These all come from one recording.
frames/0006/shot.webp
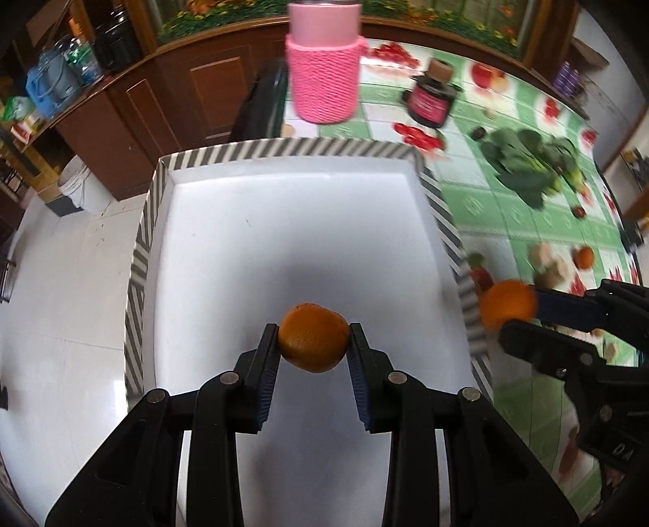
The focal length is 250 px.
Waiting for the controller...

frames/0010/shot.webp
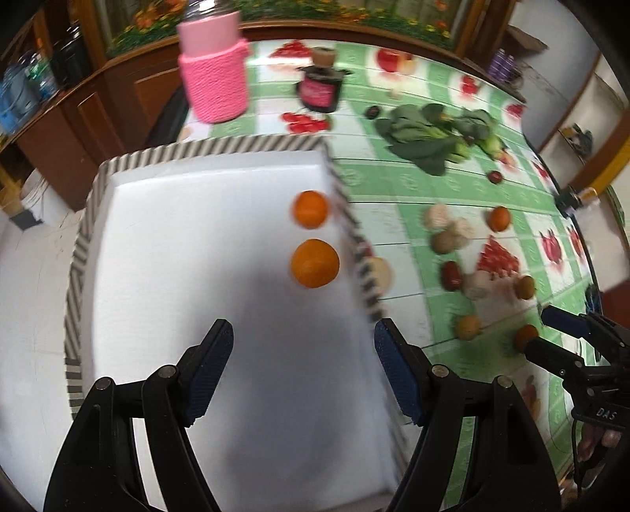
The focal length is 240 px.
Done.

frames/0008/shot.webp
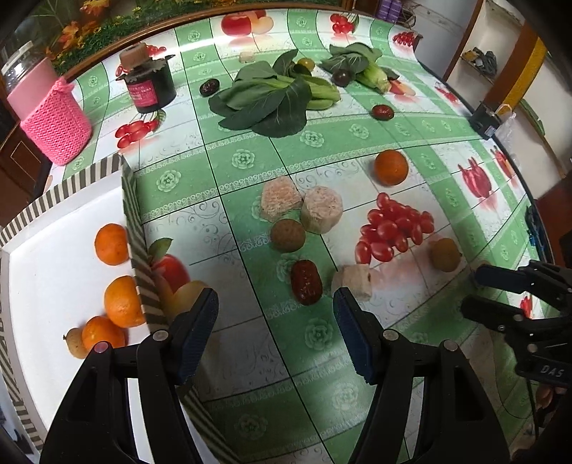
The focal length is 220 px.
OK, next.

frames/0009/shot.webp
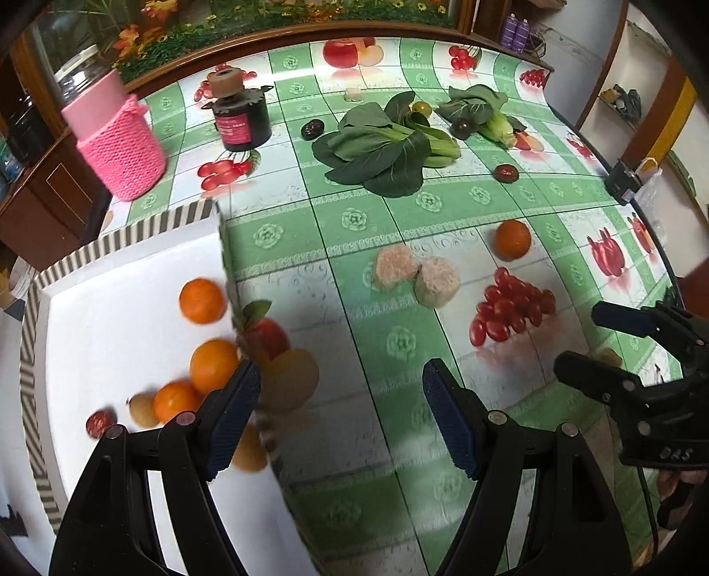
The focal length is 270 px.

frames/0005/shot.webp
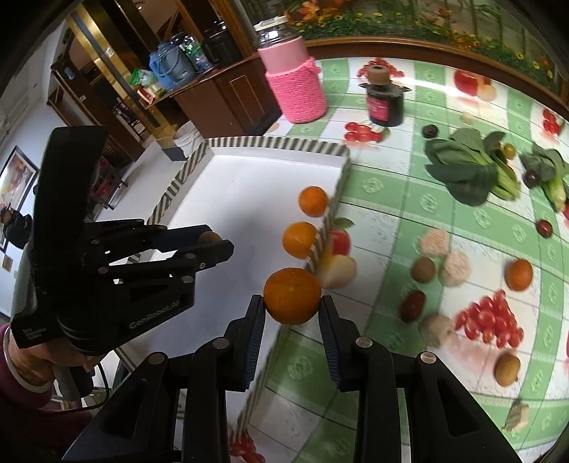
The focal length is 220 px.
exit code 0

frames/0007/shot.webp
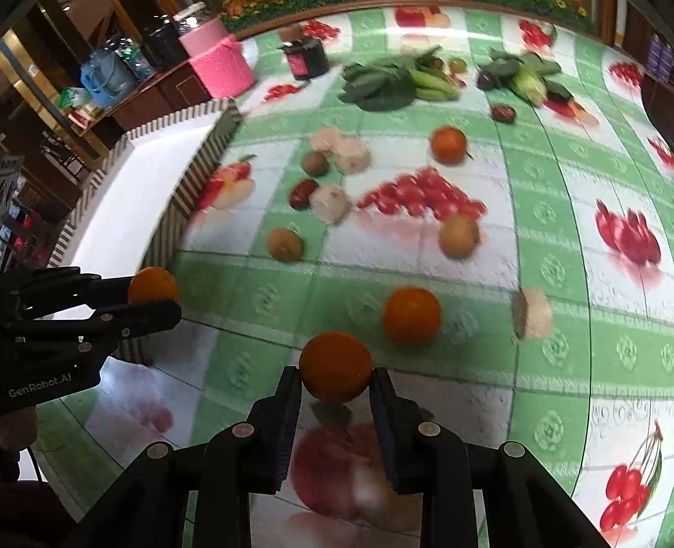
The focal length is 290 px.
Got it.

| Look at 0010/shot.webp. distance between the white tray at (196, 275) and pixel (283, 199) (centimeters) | 10.0 |
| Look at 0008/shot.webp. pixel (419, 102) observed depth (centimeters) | 25.3 |
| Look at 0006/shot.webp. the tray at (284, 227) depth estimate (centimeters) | 18.6 |
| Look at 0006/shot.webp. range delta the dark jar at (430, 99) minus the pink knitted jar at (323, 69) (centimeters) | 3.8 |
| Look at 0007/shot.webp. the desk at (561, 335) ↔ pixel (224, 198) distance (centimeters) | 29.6 |
